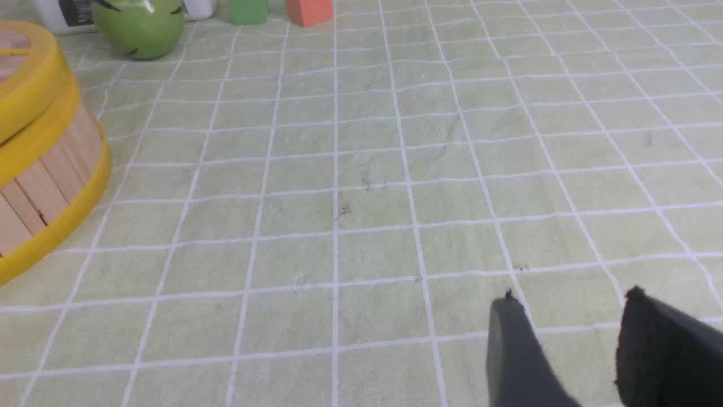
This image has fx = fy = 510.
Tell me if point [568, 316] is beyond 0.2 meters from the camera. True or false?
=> true
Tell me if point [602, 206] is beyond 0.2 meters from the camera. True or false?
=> true
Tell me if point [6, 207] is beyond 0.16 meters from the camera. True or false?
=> true
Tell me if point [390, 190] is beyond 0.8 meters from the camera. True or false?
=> false
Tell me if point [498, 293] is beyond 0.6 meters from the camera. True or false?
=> false
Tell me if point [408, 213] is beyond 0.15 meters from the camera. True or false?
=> true
